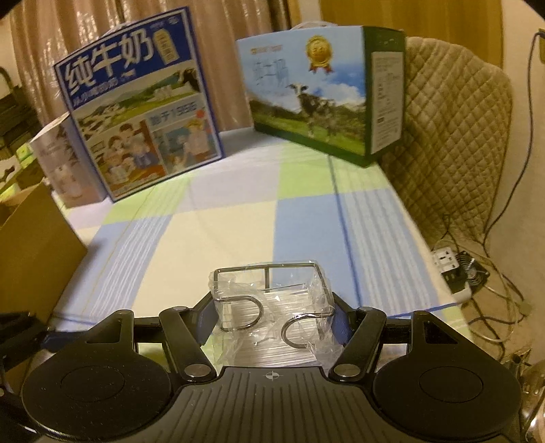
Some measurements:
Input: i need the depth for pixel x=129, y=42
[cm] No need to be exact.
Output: ~24 centimeters.
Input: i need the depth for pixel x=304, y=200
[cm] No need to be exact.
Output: ~31 centimeters.
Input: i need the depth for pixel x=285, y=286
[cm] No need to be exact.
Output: ~14 centimeters.
